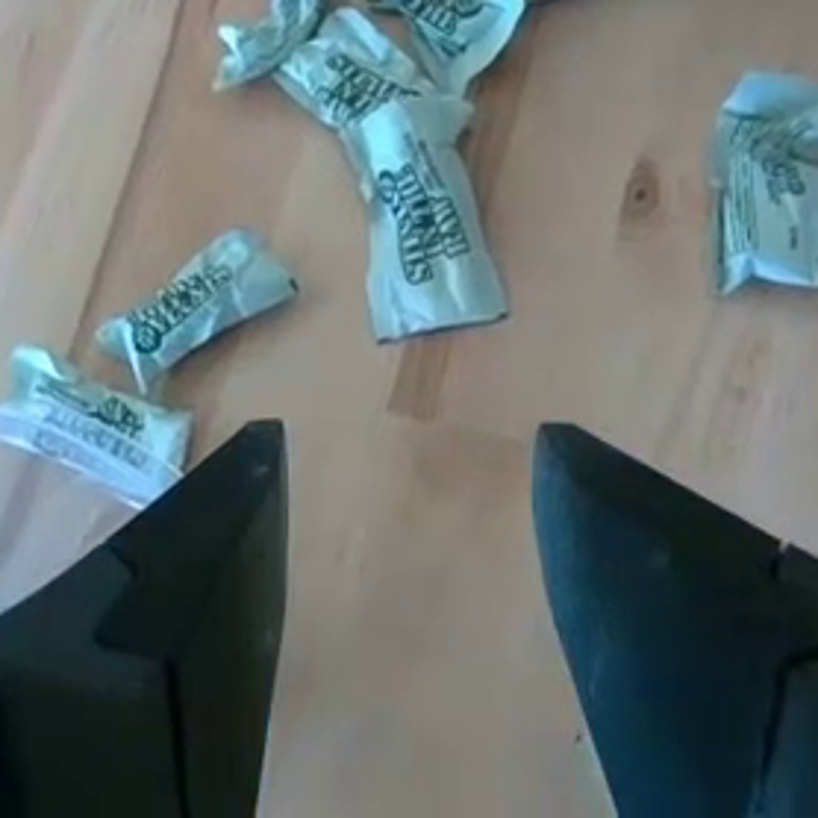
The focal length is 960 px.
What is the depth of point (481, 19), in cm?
25.3
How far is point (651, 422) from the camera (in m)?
0.214
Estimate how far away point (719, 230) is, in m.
0.220
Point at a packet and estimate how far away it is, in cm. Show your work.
Location: (230, 286)
Edges: (128, 362), (271, 255)
Size in the image = √((271 − 128)² + (362 − 255)²) = 179 px
Physical size ≈ 4.6 cm
Depth = focal length × physical size / size in the image = 960 × 4.6 / 179 = 24.7 cm
